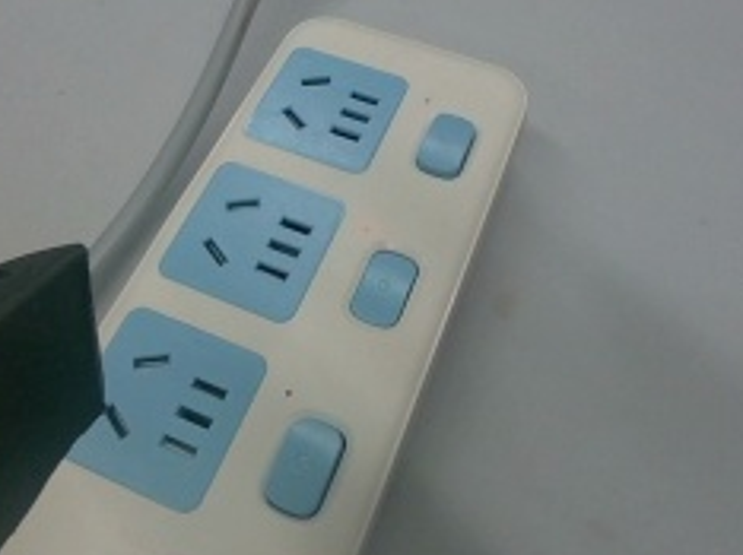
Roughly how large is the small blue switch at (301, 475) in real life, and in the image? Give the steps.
Real size ≈ 1.8 cm
Endpoints: (286, 511), (323, 423)
Size in pixels = √((323 - 286)² + (511 - 423)²) = 95 px
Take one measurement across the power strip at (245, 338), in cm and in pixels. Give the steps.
Real size ≈ 6.9 cm
Endpoints: (128, 283), (409, 417)
Size in pixels = √((409 - 128)² + (417 - 283)²) = 311 px
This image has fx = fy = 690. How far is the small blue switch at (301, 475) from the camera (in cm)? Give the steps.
Depth = focal length · real size / size in pixels = 690 · 1.8 / 95 = 13.1 cm
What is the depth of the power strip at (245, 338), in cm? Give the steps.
Depth = focal length · real size / size in pixels = 690 · 6.9 / 311 = 15.3 cm
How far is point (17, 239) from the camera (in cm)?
19.5
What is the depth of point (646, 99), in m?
0.22
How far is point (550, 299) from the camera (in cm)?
18.5
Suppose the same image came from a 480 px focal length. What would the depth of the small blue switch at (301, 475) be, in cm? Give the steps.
Depth = focal length · real size / size in pixels = 480 · 1.8 / 95 = 9.1 cm
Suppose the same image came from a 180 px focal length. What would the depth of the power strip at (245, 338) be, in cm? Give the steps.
Depth = focal length · real size / size in pixels = 180 · 6.9 / 311 = 4.0 cm
